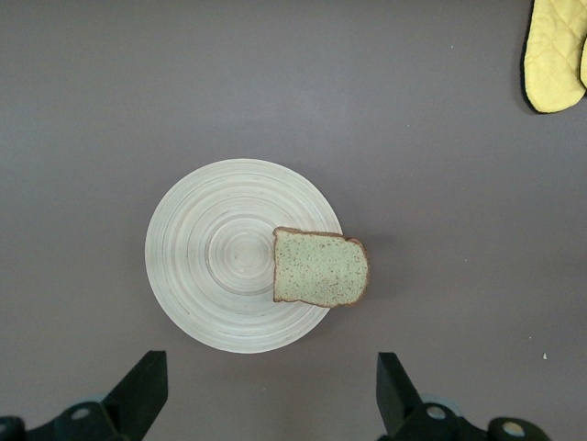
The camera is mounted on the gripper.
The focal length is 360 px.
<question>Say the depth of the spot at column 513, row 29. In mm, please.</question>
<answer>517 millimeters.</answer>
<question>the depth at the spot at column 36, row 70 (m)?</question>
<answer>0.516 meters.</answer>
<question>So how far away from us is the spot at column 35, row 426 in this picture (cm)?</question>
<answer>60.0 centimeters.</answer>
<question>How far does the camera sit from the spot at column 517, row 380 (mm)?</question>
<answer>606 millimeters.</answer>
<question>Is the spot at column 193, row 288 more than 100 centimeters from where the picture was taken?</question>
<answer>No.</answer>
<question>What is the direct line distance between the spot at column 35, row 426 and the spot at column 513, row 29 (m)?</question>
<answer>0.990 meters.</answer>
